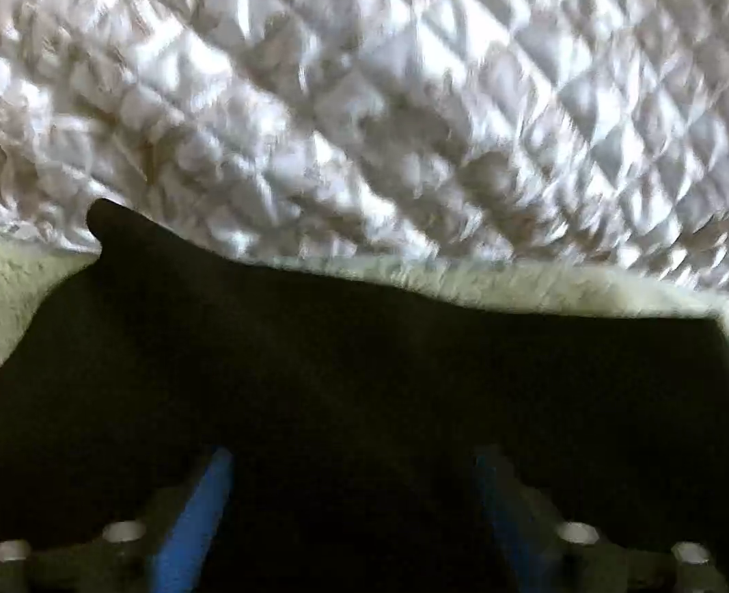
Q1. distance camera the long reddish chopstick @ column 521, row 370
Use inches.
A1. Not in frame

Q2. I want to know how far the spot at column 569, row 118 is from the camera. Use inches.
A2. 6.7 inches

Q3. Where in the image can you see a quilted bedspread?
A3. column 423, row 71

